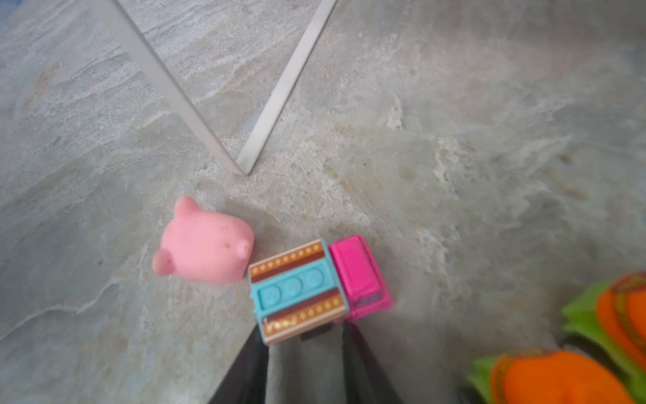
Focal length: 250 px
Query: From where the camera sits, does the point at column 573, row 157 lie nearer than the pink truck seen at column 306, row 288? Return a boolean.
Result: False
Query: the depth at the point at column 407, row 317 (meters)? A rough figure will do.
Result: 0.11 meters
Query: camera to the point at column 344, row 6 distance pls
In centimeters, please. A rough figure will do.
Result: 19 centimeters
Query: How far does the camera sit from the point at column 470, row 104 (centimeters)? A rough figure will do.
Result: 14 centimeters
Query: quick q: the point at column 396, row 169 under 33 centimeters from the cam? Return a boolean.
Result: True
